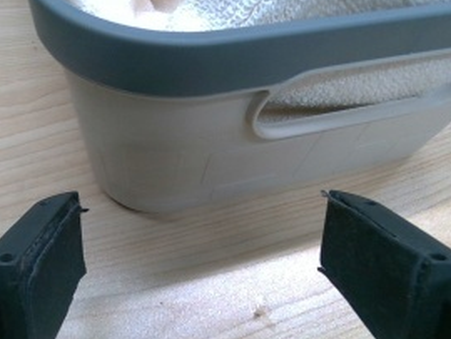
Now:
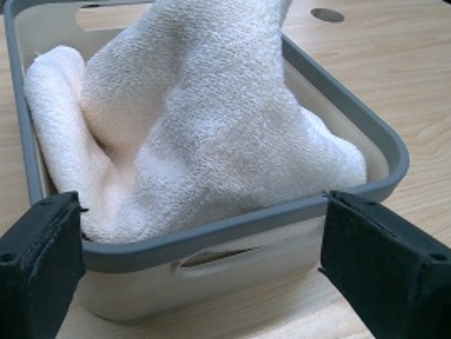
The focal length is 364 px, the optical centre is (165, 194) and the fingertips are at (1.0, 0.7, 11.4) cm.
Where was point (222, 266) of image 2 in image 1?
[316, 125]
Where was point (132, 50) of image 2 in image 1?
out of view
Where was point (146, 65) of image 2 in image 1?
out of view
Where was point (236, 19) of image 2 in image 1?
out of view
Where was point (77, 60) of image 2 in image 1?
out of view
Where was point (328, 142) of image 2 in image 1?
out of view
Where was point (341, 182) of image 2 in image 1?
out of view
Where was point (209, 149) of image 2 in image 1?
out of view
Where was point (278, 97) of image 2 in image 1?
out of view
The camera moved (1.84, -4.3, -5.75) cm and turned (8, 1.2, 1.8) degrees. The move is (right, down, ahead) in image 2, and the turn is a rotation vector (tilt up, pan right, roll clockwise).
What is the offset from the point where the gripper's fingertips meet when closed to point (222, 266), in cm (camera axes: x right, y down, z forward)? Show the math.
In image 1: (316, 125)
Lens distortion: small
With the camera's turn undone = (316, 125) rotated by (-8, -1.2, -1.8) degrees = (303, 173)
Shift in y = 173 - 266 = -93 px
Pixels from centre = 173 - 194 = -21 px
Depth = (focal length × move down - pixels from centre × move ahead) / shift = (364 × (-4.3) - (-21) × (-5.75)) / (-93) = (-1565.2 - 120.75) / (-93) = -1685.95 / (-93) = 18.1 cm
Right of the camera = (x - centre x) × depth / focal length = (222 - 165) × 18.1 / 364 = 2.8 cm
Down from the camera = (y - centre y) × depth / focal length = (266 - 194) × 18.1 / 364 = 3.6 cm
From the fingertips = (right, down, depth) - fingertips = (2.8, 3.6, 18.1) - (1.0, 0.7, 11.4) = (1.8, 2.9, 6.7) cm
Would the fingertips close on that exact spot? no
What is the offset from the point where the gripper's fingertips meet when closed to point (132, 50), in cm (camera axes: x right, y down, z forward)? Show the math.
In image 1: out of view, so can't triangulate
Depth by eye ≈ 17.9 cm
Right of the camera = (x - centre x) × depth / focal length = (132 - 165) × 17.9 / 364 = -1.6 cm
Down from the camera = (y - centre y) × depth / focal length = (50 - 194) × 17.9 / 364 = -7.1 cm
From the fingertips = (right, down, depth) - fingertips = (-1.6, -7.1, 17.9) - (1.0, 0.7, 11.4) = (-2.6, -7.8, 6.5) cm
Would the fingertips close on that exact spot? no
